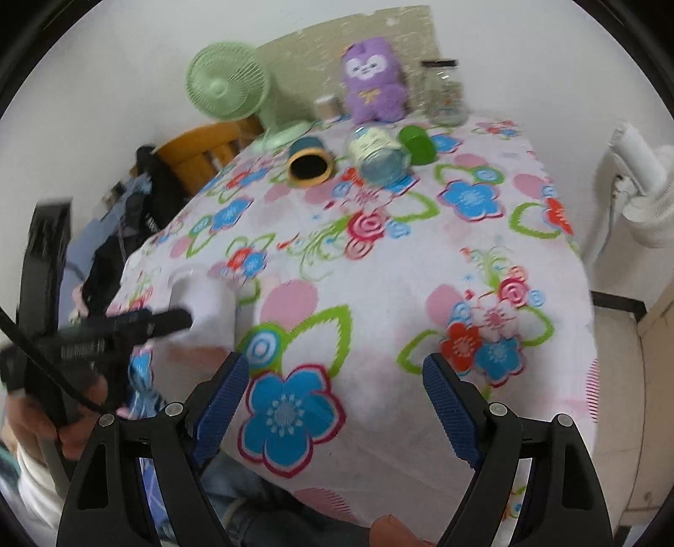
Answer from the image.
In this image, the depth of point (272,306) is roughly 9.8 inches.
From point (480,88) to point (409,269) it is 21.6 inches.
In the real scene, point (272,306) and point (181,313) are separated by 3.9 inches, point to point.
